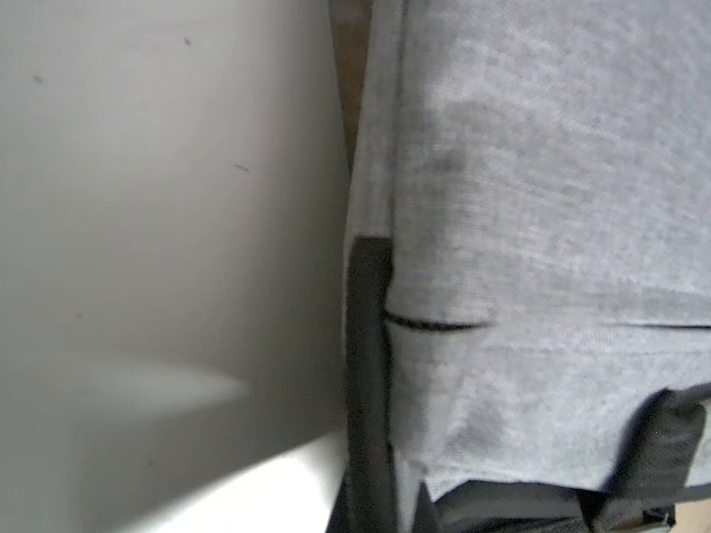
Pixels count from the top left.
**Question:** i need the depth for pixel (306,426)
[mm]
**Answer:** Around 109mm.

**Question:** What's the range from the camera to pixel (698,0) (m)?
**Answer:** 0.084m from the camera.

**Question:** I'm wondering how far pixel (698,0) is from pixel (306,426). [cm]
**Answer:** Estimated: 13.7cm.

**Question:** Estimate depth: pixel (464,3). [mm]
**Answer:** Somewhere near 65mm.

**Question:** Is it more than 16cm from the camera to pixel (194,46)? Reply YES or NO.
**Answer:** NO

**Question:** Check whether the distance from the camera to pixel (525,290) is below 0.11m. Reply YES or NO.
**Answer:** YES

